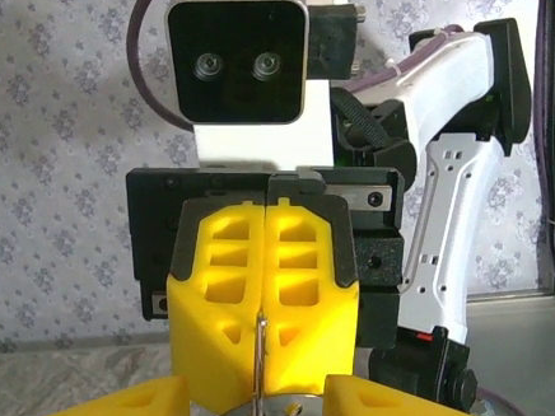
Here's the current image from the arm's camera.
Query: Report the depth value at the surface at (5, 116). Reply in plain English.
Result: The depth at the surface at (5, 116) is 76.9 cm.
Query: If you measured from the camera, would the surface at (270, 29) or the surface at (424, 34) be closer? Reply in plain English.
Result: Of the surface at (270, 29) and the surface at (424, 34), the one in front from the camera's view is the surface at (270, 29).
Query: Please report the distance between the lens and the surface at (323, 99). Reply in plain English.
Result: From where the picture was taken, the surface at (323, 99) is about 17.7 cm away.
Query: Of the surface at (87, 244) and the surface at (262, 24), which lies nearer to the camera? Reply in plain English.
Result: Comparing the surface at (87, 244) and the surface at (262, 24), the smaller distance from the camera belongs to the surface at (262, 24).
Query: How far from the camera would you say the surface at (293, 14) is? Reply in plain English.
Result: Seen from the camera, the surface at (293, 14) lies at a depth of 14.5 cm.
